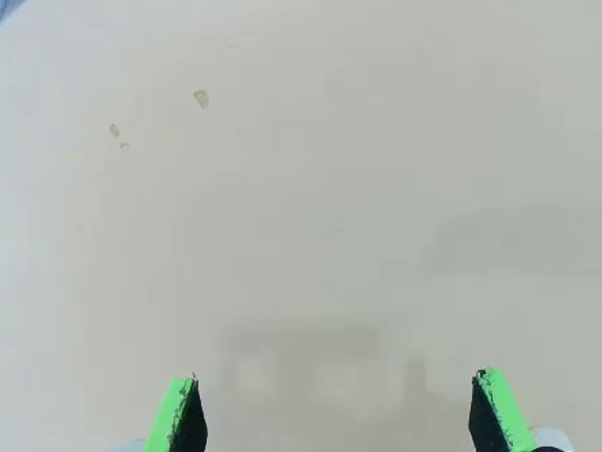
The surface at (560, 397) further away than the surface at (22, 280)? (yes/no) No
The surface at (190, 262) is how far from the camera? As far as I can tell, the surface at (190, 262) is 0.279 meters from the camera.
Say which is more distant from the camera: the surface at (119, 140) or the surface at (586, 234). Depth comparison of the surface at (119, 140) and the surface at (586, 234): the farther is the surface at (119, 140).
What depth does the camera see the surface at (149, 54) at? Looking through the camera, the surface at (149, 54) is about 0.315 meters away.
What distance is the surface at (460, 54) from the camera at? In camera coordinates, the surface at (460, 54) has a depth of 0.279 meters.
